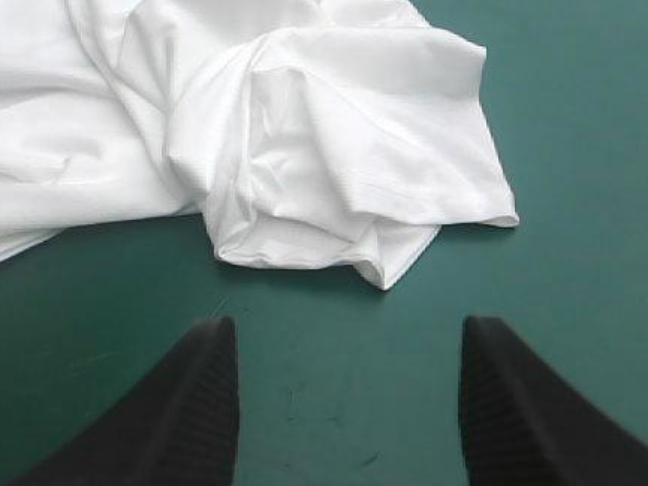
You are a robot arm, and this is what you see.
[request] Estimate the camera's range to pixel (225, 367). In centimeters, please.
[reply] 11.1 centimeters
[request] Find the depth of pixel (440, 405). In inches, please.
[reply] 13.6 inches
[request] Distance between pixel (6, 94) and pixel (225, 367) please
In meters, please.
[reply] 0.384 meters
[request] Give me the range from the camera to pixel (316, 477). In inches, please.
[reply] 13.0 inches
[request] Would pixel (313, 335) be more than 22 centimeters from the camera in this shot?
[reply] yes
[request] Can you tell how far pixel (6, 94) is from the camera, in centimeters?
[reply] 43.7 centimeters
